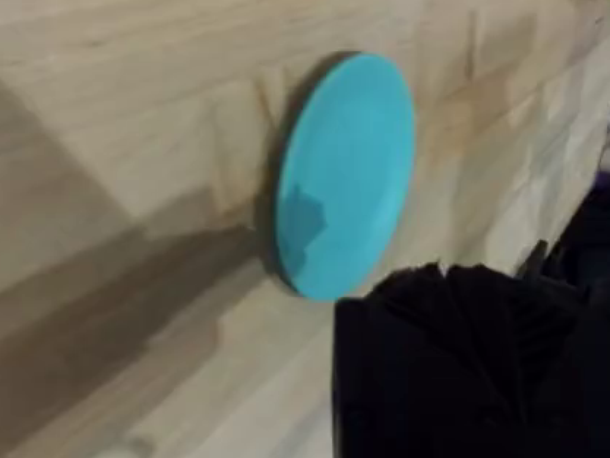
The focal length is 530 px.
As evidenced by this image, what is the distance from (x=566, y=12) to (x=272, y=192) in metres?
0.449

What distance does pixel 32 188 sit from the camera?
0.133 metres

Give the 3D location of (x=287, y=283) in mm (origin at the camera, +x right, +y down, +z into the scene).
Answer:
(-8, 24, 238)

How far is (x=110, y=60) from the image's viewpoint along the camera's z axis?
0.141m

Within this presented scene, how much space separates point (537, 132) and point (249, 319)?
44.1cm

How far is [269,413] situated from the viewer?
25.7cm

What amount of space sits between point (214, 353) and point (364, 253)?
4.09 inches

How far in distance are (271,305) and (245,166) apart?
0.221 ft

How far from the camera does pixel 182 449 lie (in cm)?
20.9

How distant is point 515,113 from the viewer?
461 mm

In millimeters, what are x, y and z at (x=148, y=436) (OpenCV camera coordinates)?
(-56, 74, 191)

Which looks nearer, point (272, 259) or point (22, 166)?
point (22, 166)

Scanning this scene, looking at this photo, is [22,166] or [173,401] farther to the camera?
[173,401]

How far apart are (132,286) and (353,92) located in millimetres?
125

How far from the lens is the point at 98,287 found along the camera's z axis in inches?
6.17

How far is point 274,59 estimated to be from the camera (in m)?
0.192

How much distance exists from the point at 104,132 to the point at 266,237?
8.6cm

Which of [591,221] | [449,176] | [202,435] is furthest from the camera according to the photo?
[591,221]

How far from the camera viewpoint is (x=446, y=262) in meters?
0.420

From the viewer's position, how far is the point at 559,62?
1.770 ft

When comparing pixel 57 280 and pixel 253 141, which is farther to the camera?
pixel 253 141

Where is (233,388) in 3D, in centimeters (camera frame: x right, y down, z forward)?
(-3.0, 6.8, 22.6)

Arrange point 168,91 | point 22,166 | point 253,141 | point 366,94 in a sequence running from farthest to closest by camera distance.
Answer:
point 366,94 → point 253,141 → point 168,91 → point 22,166
